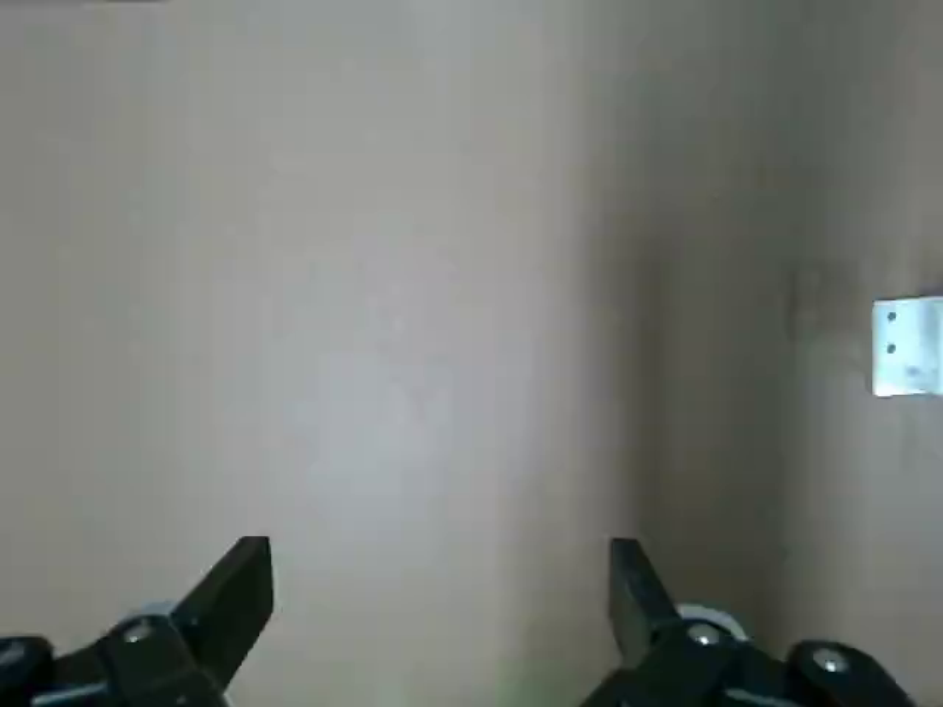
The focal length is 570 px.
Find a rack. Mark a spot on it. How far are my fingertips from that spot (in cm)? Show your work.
Where the fingertips would meet: at (444, 547), depth: about 15.6 cm
Rack: at (909, 346), depth: about 58.3 cm
Ahead = object depth - fingertip depth = 58.3 - 15.6 = 42.7 cm
Right of the fingertips: about 45.7 cm
Down from the fingertips: about -6.6 cm
Distance = sqrt(ahead^2 + right^2 + down^2) = sqrt(42.7^2 + 45.7^2 + (-6.6)^2) = 62.9 cm
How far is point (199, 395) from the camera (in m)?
0.63
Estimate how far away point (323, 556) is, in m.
0.65
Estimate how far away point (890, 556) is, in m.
0.62
